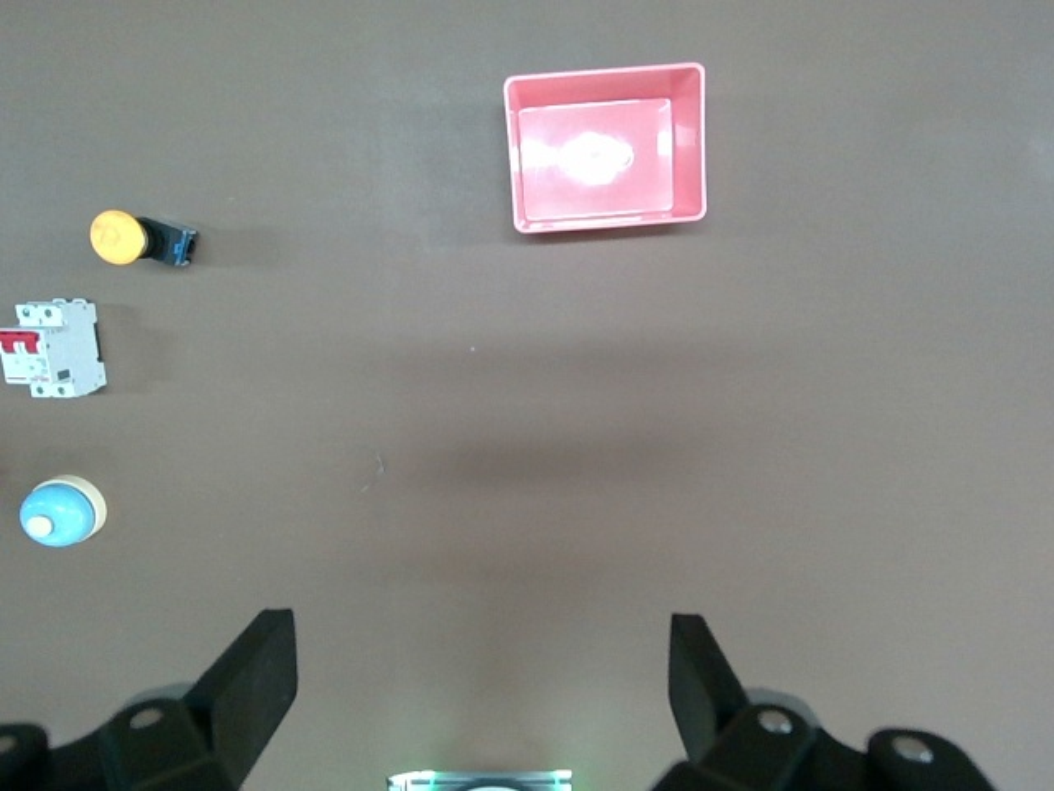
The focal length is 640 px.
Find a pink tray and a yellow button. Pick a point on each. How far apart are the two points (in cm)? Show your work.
Pink tray: at (605, 144), depth ≈ 52.6 cm
Yellow button: at (119, 238), depth ≈ 46.2 cm
Offset in the image plane ≈ 37.4 cm
Depth offset = 52.6 - 46.2 = 6.4 cm
Straight-line distance = sqrt(offset in the image plane^2 + depth offset^2) = sqrt(37.4^2 + 6.4^2) = 37.9 cm
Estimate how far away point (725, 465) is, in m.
0.598
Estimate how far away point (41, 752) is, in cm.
10.3
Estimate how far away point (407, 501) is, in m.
0.602
